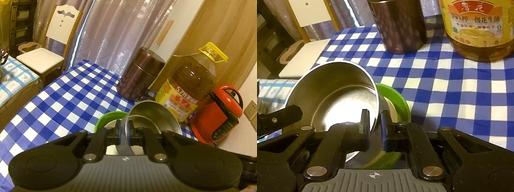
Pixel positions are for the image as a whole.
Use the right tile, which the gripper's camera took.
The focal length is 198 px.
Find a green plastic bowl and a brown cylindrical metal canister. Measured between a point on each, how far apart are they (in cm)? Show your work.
Green plastic bowl: at (396, 96), depth ≈ 26.4 cm
Brown cylindrical metal canister: at (396, 6), depth ≈ 37.8 cm
Gap in the image plane ≈ 16.0 cm
Depth gap = 37.8 - 26.4 = 11.4 cm
Total distance = √(gap in the image plane² + depth gap²) = √(16.0² + 11.4²) = 19.6 cm
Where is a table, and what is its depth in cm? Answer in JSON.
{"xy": [493, 96], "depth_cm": 28.0}
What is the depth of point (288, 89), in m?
1.001
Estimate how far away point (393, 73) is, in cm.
40.8
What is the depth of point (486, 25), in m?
0.278
